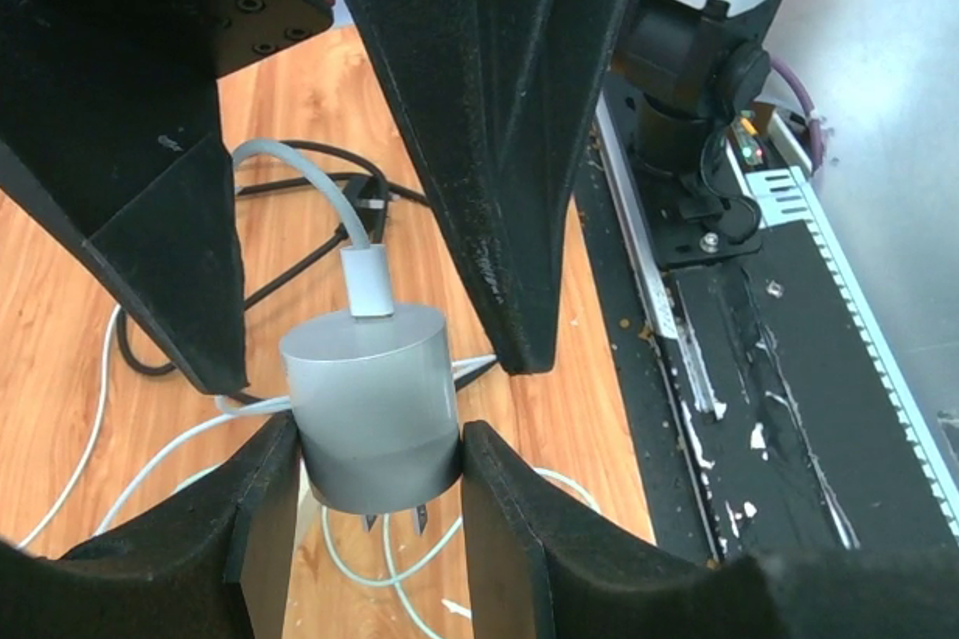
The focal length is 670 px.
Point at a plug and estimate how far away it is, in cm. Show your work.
Pixel: (367, 391)
Opposite edges: (360, 317), (389, 513)
Span in pixels = √((389 − 360)² + (513 − 317)²) = 198 px
Physical span ≈ 3.9 cm
Depth = focal length × physical span / span in pixels = 670 × 3.9 / 198 = 13.2 cm
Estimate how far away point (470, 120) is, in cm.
8.5
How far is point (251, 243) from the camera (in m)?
0.54
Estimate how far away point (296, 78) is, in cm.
63.1
